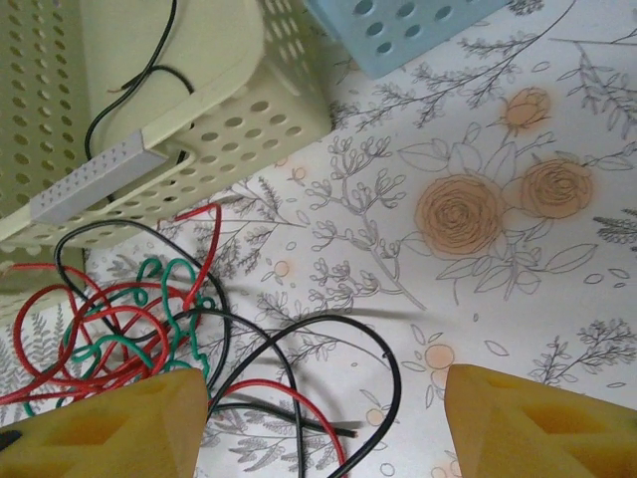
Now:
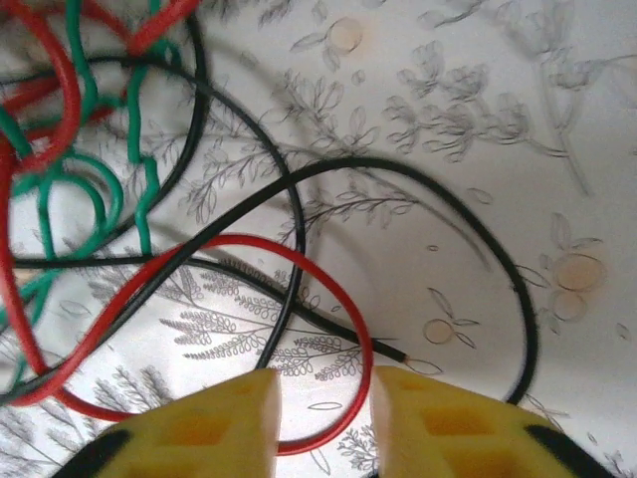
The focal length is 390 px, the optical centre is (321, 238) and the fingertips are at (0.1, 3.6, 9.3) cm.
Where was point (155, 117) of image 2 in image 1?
[209, 333]
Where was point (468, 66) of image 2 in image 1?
[339, 263]
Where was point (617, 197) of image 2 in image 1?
[438, 306]
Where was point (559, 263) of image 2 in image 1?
[426, 354]
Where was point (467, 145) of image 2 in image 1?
[352, 302]
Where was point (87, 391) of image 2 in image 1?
out of view
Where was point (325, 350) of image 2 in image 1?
[317, 446]
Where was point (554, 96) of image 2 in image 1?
[384, 263]
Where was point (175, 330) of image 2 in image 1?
[237, 454]
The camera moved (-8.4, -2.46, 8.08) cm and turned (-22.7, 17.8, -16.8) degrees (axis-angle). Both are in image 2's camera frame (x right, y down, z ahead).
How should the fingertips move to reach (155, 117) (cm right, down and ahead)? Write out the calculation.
Same point in image 1: (209, 333)
Lens distortion: small
With the camera's turn undone = (209, 333) rotated by (22.7, -17.8, 16.8) degrees = (57, 117)
Disparity in x = 57 − 155 = -98 px
Pixels from centre = 57 − 321 = -264 px
Depth = (focal length × move right − pixels from centre × move ahead) / disparity = (390 × (-8.4) − (-264) × 8.08) / (-98) = (-3276 − (-2133.12)) / (-98) = -1142.88 / (-98) = 11.7 cm
Right of the camera = (x − centre x) × depth / focal length = (155 − 321) × 11.7 / 390 = -5.0 cm
Down from the camera = (y − centre y) × depth / focal length = (117 − 238) × 11.7 / 390 = -3.6 cm
Offset = (right, down, depth) − fingertips = (-5.0, -3.6, 11.7) − (0.1, 3.6, 9.3) = (-5.1, -7.2, 2.4) cm
Between the fingers? no
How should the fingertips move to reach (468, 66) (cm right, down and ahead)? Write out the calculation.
Same point in image 1: (339, 263)
Lens distortion: small
With the camera's turn undone = (339, 263) rotated by (22.7, -17.8, 16.8) degrees = (229, 88)
Disparity in x = 229 − 468 = -239 px
Pixels from centre = 229 − 321 = -92 px
Depth = (focal length × move right − pixels from centre × move ahead) / disparity = (390 × (-8.4) − (-92) × 8.08) / (-239) = (-3276 − (-743.36)) / (-239) = -2532.64 / (-239) = 10.6 cm
Right of the camera = (x − centre x) × depth / focal length = (468 − 321) × 10.6 / 390 = 4.0 cm
Down from the camera = (y − centre y) × depth / focal length = (66 − 238) × 10.6 / 390 = -4.7 cm
Offset = (right, down, depth) − fingertips = (4.0, -4.7, 10.6) − (0.1, 3.6, 9.3) = (3.9, -8.3, 1.3) cm
Between the fingers? no
